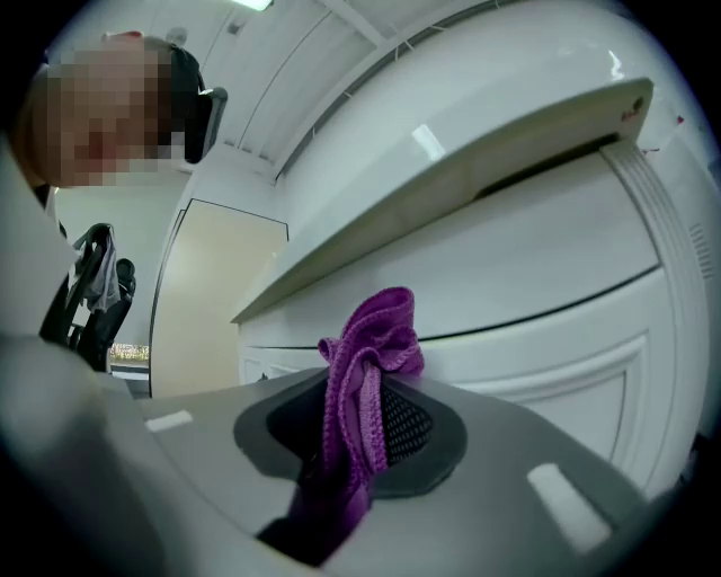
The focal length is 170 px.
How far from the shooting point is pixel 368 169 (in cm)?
13.5

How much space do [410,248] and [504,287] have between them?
0.085 meters

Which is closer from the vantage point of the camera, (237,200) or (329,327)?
(329,327)

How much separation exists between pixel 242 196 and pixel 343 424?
7.270 ft

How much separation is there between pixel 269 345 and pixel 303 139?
89.32 inches

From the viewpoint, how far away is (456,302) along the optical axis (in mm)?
122

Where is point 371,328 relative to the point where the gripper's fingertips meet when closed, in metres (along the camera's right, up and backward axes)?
(0.014, 0.025, 0.000)

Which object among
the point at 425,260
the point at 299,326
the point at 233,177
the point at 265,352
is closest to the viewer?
the point at 425,260

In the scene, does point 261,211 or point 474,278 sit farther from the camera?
point 261,211

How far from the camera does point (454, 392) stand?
2.68 inches

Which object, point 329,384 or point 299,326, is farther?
point 299,326

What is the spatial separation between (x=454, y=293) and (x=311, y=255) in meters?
0.149

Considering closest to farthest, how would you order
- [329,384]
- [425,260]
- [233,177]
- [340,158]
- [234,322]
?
[329,384] < [425,260] < [234,322] < [340,158] < [233,177]

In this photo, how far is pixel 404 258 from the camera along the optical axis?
6.19 inches

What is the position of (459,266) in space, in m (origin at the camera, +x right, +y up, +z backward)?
(0.078, 0.015, -0.123)

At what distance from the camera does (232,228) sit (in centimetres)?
112.9

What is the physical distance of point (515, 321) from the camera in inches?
3.66

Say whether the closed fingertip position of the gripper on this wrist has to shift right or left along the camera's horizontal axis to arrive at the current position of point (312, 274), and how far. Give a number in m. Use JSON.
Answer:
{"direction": "left", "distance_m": 0.059}

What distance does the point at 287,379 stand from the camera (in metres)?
0.086

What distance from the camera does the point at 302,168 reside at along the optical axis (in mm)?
1534

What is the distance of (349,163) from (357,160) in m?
0.073

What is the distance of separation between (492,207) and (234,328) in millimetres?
1162

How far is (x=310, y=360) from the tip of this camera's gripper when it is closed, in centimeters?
16.3

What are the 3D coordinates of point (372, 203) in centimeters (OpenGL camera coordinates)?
(1.0, 6.5, -12.7)

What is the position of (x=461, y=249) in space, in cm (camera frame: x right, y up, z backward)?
(8.1, 2.8, -12.3)

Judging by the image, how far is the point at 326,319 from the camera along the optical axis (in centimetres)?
22.7

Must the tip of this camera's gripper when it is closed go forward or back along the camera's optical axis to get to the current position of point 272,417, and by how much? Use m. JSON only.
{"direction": "back", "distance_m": 0.053}
